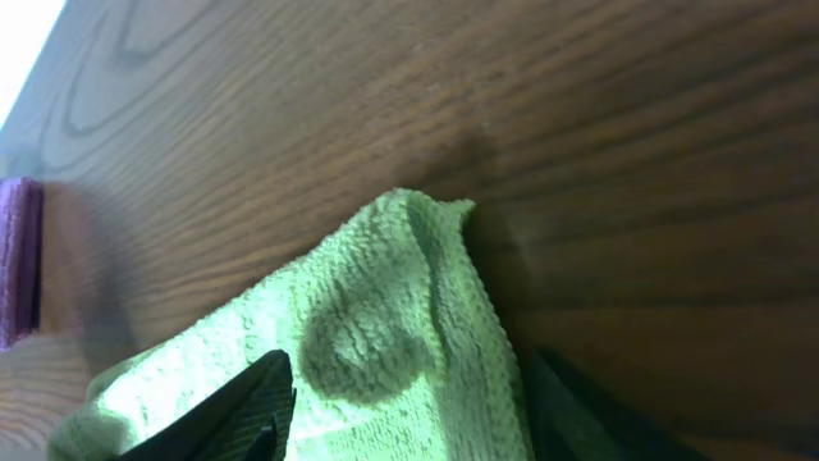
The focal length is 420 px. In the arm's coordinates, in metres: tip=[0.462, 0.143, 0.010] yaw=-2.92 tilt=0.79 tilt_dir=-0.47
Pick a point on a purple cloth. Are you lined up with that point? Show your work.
Purple cloth: pixel (21, 191)
Spot straight below the gripper: (410, 378)
Error right in the picture ≈ -0.412 m
Error up in the picture ≈ 0.074 m
Picture right, in the arm's axes = (cos(yaw), sin(yaw)) = (cos(-2.92), sin(-2.92)) = (-0.976, -0.220)
Picture up, in the arm's axes = (-sin(yaw), cos(yaw)) = (0.220, -0.976)
Move = error right × picture right + error up × picture up = -0.412 × (-0.976, -0.220) + 0.074 × (0.220, -0.976) = (0.418, 0.018) m
New position = tip + move = (0.462, 0.143) + (0.418, 0.018) = (0.880, 0.161) m
Distance to move = √(0.418² + 0.018²) = 0.418 m
Lined up (within 0.02 m)? 0.418 ≥ 0.02, so no
